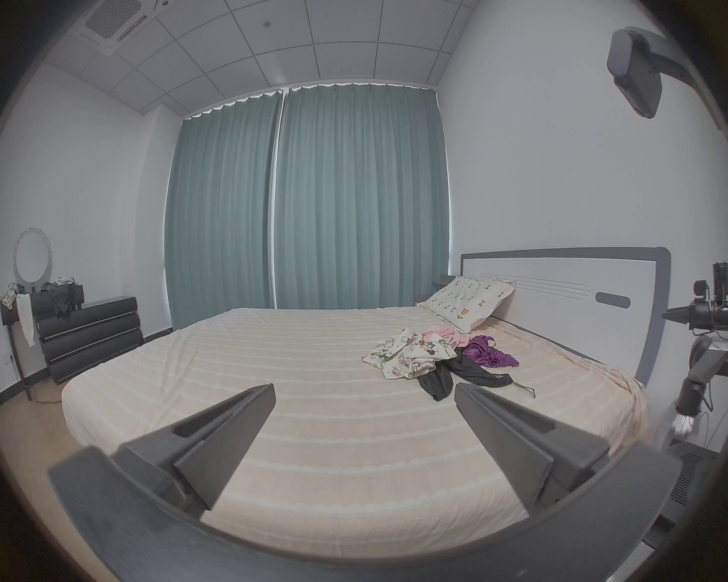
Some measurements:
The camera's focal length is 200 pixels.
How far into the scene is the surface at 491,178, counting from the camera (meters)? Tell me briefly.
Close to 1.1 meters.
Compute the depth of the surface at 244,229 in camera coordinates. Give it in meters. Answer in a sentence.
That's 1.8 meters.
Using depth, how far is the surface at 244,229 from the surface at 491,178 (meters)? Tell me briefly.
approx 2.2 meters
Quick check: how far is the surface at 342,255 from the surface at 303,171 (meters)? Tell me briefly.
Roughly 1.0 meters in a straight line.
